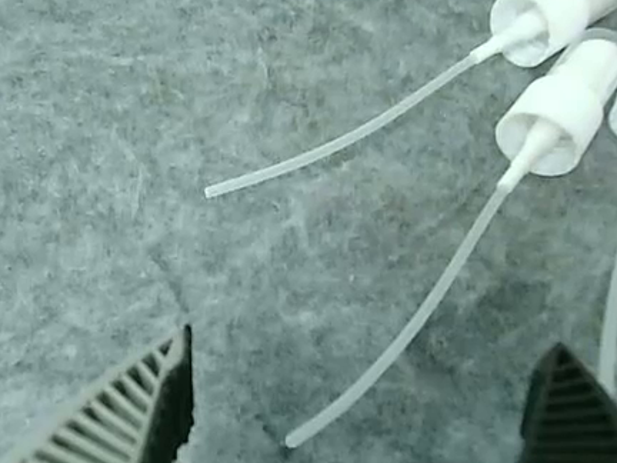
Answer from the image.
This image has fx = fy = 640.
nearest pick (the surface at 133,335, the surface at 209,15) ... The surface at 133,335
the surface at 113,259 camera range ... 15.7 cm
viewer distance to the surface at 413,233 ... 16.1 cm
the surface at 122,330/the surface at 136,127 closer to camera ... The surface at 122,330
